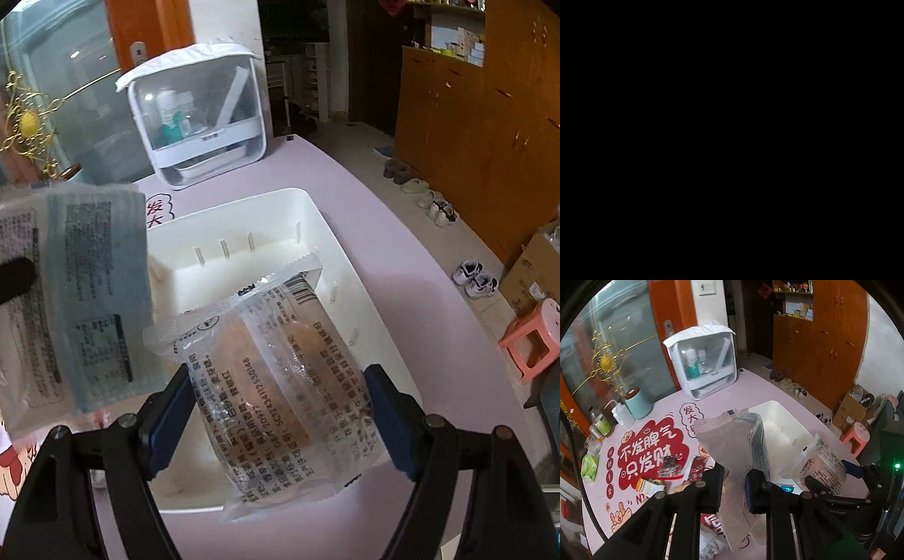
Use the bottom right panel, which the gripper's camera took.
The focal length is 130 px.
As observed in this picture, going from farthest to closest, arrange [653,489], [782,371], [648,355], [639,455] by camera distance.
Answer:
[782,371], [648,355], [639,455], [653,489]

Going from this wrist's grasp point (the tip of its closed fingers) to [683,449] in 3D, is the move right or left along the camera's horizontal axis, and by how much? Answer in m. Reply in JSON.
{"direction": "left", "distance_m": 0.157}

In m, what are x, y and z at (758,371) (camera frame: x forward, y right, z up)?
(2.261, 0.507, 1.017)

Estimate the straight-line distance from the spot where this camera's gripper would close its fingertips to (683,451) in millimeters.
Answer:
321

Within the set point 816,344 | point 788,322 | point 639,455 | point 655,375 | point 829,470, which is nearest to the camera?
point 829,470

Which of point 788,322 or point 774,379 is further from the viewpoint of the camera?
point 774,379

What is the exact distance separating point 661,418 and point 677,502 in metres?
0.543

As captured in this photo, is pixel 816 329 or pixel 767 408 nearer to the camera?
pixel 767 408

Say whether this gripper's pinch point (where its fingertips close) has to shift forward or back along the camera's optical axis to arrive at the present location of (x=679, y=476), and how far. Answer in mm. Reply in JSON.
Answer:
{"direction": "forward", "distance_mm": 219}

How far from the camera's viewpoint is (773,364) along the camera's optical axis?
2.057 meters

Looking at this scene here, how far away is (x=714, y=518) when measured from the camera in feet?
0.883

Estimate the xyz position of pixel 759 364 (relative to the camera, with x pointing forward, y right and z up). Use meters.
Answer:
(2.452, 0.577, 1.244)

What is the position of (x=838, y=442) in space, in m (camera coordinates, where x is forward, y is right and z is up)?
(0.358, 0.387, -0.058)

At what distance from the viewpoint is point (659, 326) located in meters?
0.407

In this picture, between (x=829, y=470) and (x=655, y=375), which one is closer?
(x=829, y=470)

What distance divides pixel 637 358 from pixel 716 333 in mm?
399

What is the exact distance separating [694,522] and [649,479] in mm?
404

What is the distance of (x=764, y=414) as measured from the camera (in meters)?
0.419

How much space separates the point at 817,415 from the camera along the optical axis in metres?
1.334

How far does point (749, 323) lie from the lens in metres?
2.369

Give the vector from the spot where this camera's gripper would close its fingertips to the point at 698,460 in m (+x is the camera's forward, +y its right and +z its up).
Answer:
(0.238, -0.094, -0.065)

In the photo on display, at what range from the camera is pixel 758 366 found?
2399 mm

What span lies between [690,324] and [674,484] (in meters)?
0.655

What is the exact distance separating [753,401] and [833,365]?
1447 mm

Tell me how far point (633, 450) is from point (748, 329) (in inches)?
128.33

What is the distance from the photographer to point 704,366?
1.656 ft

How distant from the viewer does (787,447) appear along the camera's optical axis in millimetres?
380
